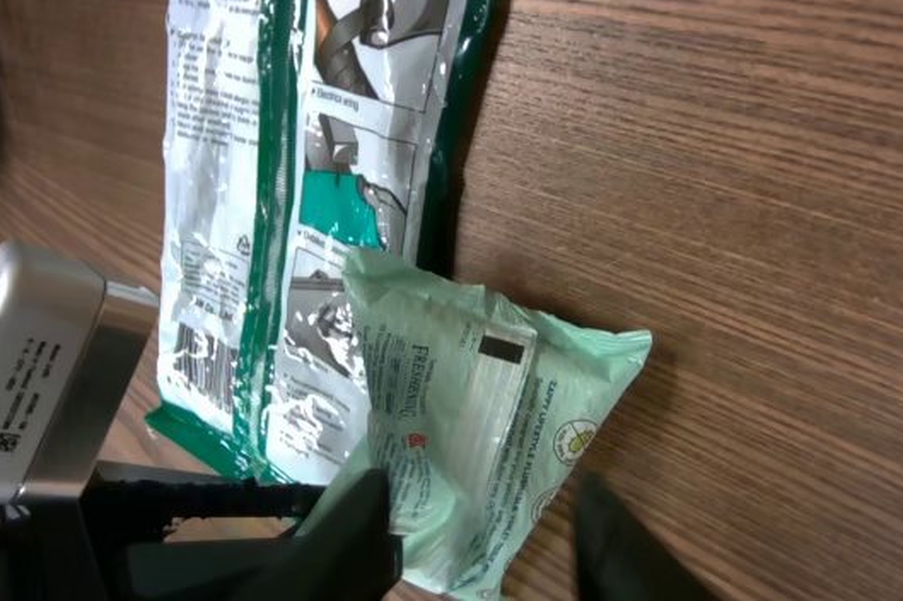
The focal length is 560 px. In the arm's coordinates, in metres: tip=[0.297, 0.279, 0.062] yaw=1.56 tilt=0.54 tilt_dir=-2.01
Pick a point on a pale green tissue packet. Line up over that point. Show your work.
Pale green tissue packet: at (499, 381)
Going straight down, the gripper lands at: (569, 406)
Offset right in the image ≈ -0.015 m
Offset up in the image ≈ 0.006 m
Image right, in the arm's axes = (cos(yaw), sin(yaw)) = (cos(1.56), sin(1.56)) = (0.011, 1.000)
Image up, in the arm's axes = (-sin(yaw), cos(yaw)) = (-1.000, 0.011)
Move = offset right × image right + offset up × image up = -0.015 × (0.011, 1.000) + 0.006 × (-1.000, 0.011) = (-0.006, -0.015) m
Goal = tip + move = (0.297, 0.279) + (-0.006, -0.015) = (0.291, 0.264) m
Length of the move = √((-0.006)² + (-0.015)²) = 0.016 m
Lined up before the move (within 0.02 m)? 0.016 < 0.02, so yes
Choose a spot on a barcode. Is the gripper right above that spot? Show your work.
Barcode: at (207, 355)
Going straight down, the gripper lands at: (569, 406)
Offset right in the image ≈ -0.167 m
Offset up in the image ≈ -0.022 m (measured in the arm's xy plane; from this camera angle, the point appears above the landing spot)
Image right, in the arm's axes = (cos(yaw), sin(yaw)) = (cos(1.56), sin(1.56)) = (0.011, 1.000)
Image up, in the arm's axes = (-sin(yaw), cos(yaw)) = (-1.000, 0.011)
Move = offset right × image right + offset up × image up = -0.167 × (0.011, 1.000) + (-0.022) × (-1.000, 0.011) = (0.020, -0.167) m
Goal = tip + move = (0.297, 0.279) + (0.020, -0.167) = (0.317, 0.112) m
Length of the move = √(0.020² + (-0.167)²) = 0.168 m
Lined up (within 0.02 m)? 0.168 ≥ 0.02, so no
